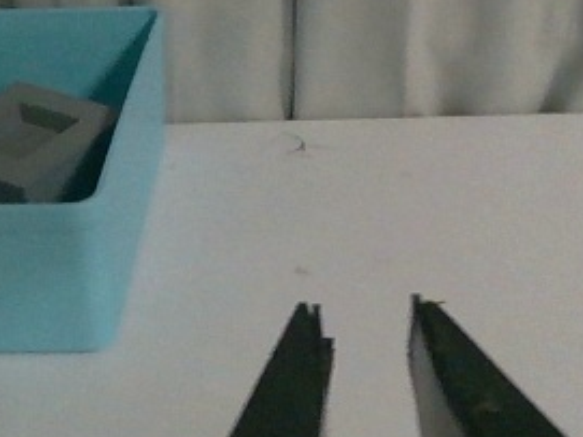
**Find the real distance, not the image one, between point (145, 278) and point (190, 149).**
about 0.14m

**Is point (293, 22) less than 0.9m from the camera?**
yes

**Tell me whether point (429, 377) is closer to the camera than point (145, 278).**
yes

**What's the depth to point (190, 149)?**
about 0.62m

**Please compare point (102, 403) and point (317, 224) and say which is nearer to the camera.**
point (102, 403)

